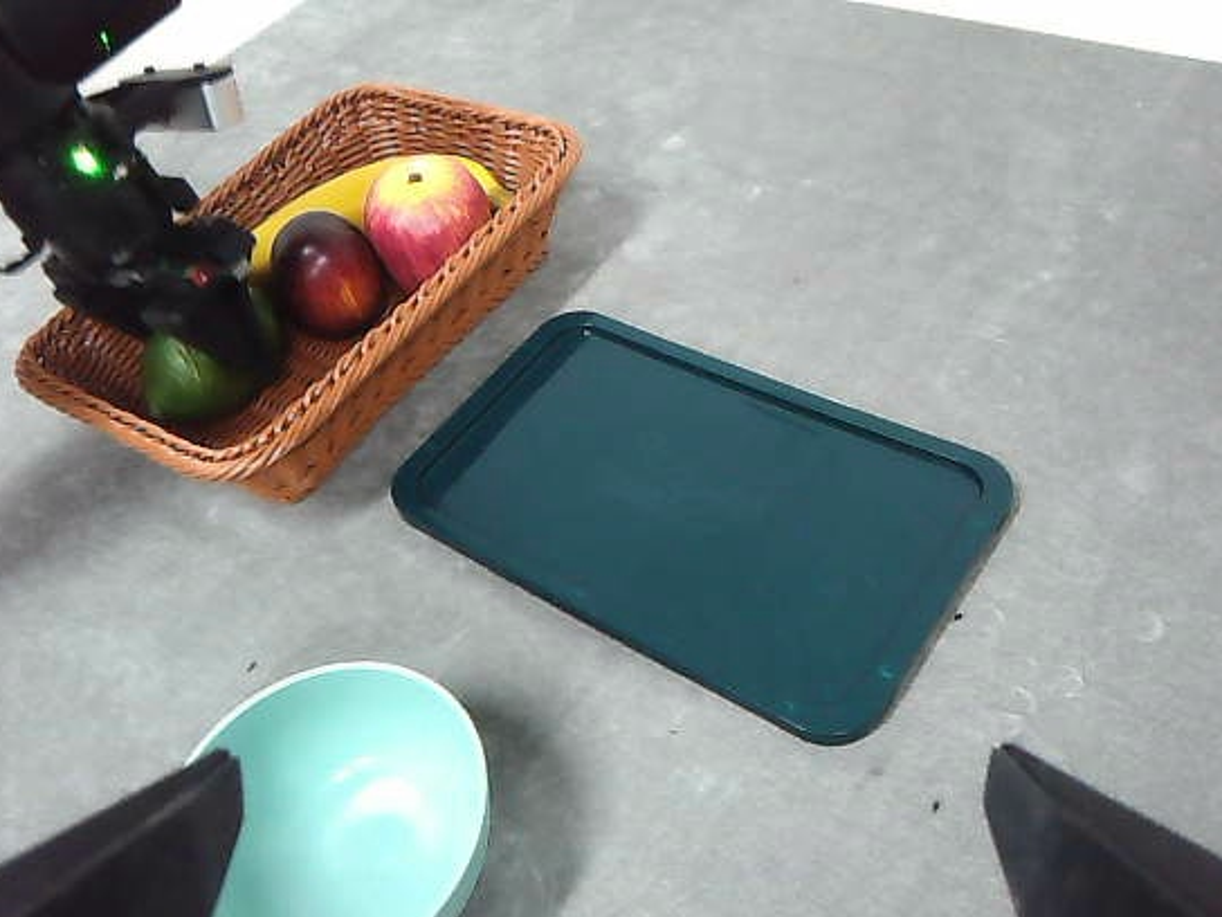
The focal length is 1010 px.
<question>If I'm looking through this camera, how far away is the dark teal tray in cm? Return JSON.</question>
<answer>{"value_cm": 45.9}</answer>
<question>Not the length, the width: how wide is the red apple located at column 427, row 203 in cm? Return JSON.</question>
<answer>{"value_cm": 6.1}</answer>
